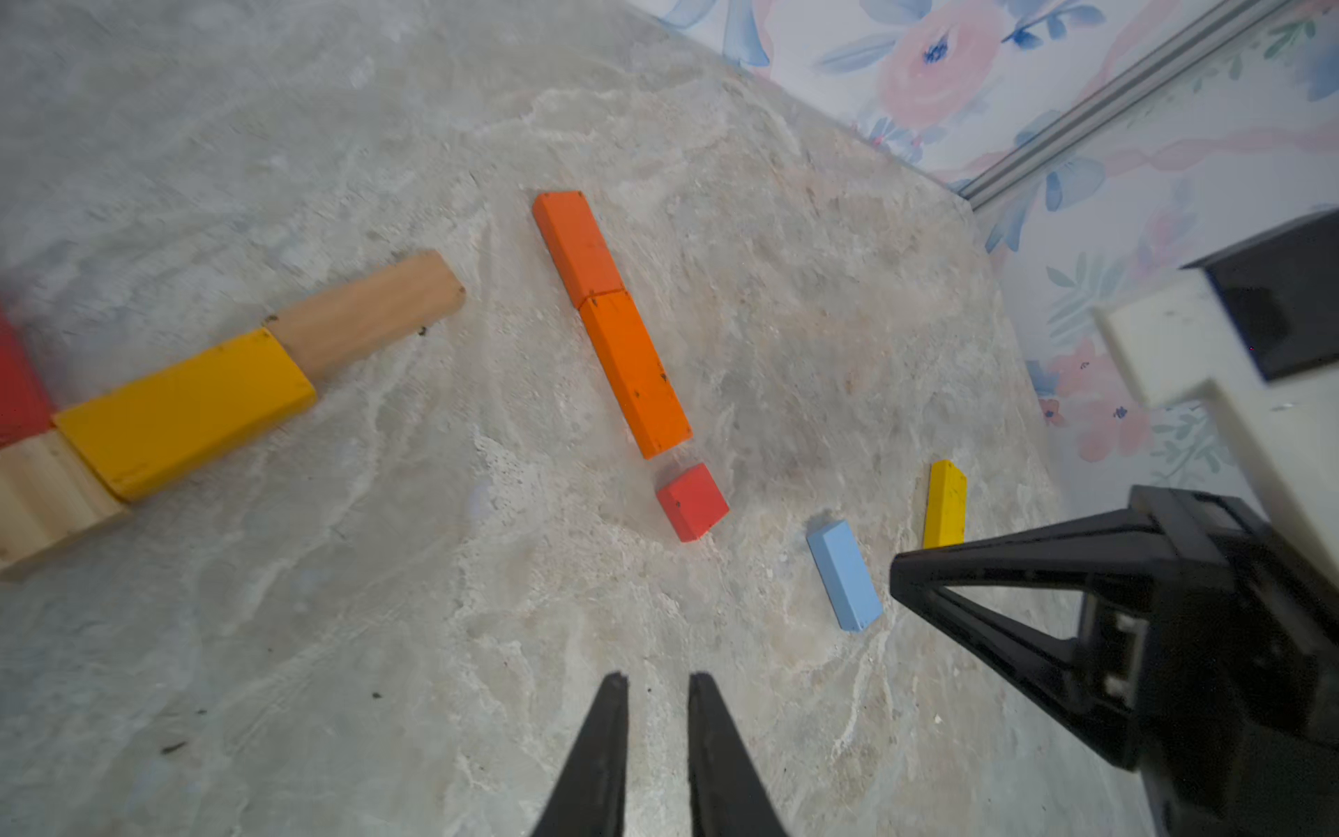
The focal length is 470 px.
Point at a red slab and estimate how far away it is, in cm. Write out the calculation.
Position in the image: (694, 507)
Edge pixels: (678, 477), (708, 529)
Size in pixels = √((708 − 678)² + (529 − 477)²) = 60 px
True size ≈ 3.1 cm
Distance = focal length × true size / size in pixels = 470 × 3.1 / 60 = 24.3 cm
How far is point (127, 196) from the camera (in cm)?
17.5
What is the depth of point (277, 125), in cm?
21.0
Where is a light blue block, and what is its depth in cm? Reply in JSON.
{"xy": [834, 547], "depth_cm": 30.3}
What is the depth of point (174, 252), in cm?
17.8
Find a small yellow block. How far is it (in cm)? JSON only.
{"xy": [946, 513], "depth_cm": 38.5}
